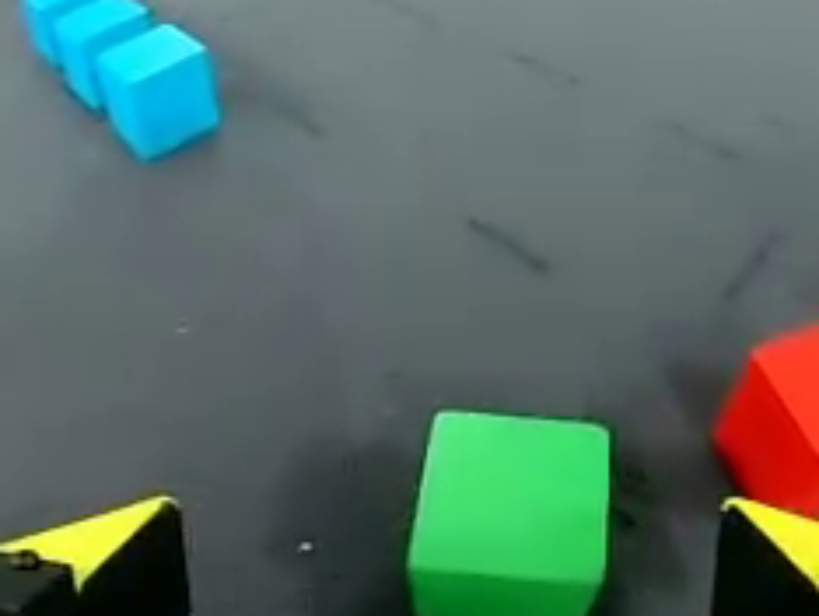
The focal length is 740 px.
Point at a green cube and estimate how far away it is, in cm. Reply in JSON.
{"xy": [512, 502], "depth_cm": 11.1}
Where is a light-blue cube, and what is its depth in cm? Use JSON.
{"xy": [155, 82], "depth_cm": 21.0}
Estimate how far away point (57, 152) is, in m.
0.226
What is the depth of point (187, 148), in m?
0.227
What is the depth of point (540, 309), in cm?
18.2
